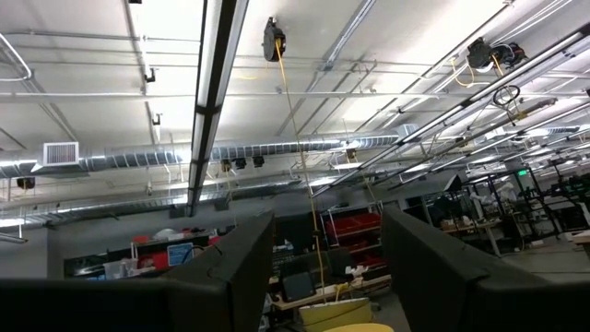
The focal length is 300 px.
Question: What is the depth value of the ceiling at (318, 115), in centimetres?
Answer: 416.8cm

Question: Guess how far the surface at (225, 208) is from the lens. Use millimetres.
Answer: 5212mm

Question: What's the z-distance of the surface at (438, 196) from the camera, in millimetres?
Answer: 5222mm

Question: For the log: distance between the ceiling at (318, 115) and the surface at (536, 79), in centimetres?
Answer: 289.0cm

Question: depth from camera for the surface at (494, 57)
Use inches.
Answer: 129.7in

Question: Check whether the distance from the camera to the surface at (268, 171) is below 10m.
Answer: yes

